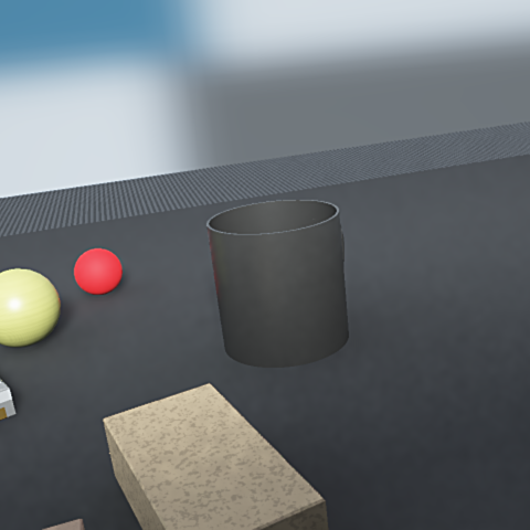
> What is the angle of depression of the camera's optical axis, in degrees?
~18 degrees
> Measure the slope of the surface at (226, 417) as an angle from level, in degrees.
~0 degrees
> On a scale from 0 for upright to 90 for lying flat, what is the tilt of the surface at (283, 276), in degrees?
~0 degrees
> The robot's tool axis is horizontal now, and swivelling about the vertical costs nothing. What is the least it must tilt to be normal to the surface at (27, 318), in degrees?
~1 degree
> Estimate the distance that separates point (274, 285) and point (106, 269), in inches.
~8.7 inches
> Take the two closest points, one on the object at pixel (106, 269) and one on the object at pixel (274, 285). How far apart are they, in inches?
~5.8 inches
